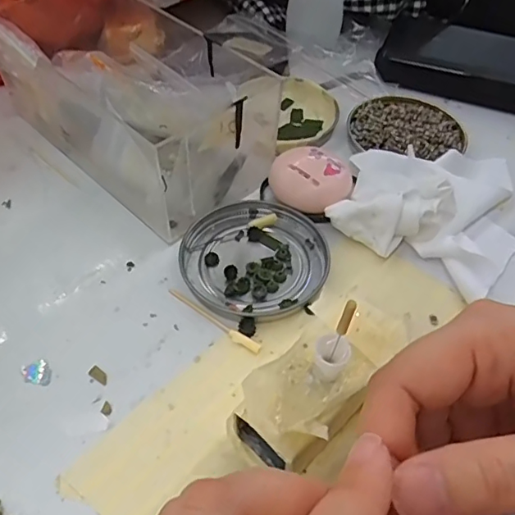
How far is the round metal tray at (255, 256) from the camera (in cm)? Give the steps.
Endpoints: (178, 260), (330, 260)
Real span ≈ 8.4 cm
Span in pixels = 330 - 178 = 152 px
Focal length ≈ 530 px
Distance = focal length * real span / span in pixels = 530 * 8.4 / 152 = 29.3 cm
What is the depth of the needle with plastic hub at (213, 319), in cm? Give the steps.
Endpoints: (169, 291), (259, 351)
Real span ≈ 5.4 cm
Span in pixels = sqrt((259 - 169)^2 + (351 - 291)^2) = 108 px
Distance = focal length * real span / span in pixels = 530 * 5.4 / 108 = 26.5 cm
